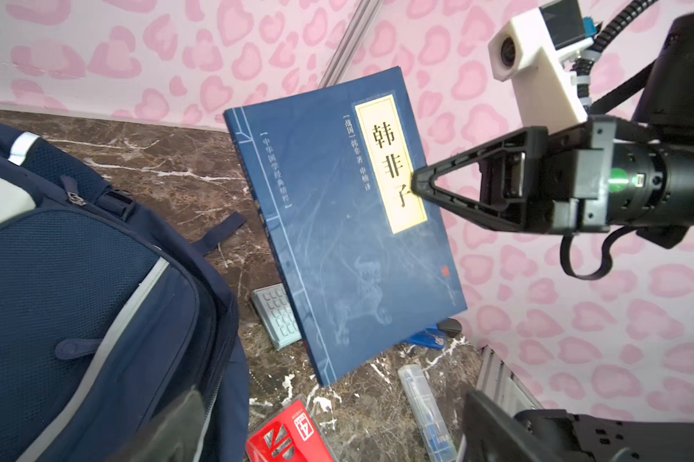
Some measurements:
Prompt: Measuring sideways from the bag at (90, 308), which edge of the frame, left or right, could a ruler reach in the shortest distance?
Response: left

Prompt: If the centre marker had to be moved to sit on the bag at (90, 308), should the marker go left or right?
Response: left

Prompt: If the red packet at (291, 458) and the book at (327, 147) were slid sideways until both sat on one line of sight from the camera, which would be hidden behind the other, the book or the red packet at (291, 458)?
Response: the red packet

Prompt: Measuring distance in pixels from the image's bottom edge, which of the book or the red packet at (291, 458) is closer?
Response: the red packet

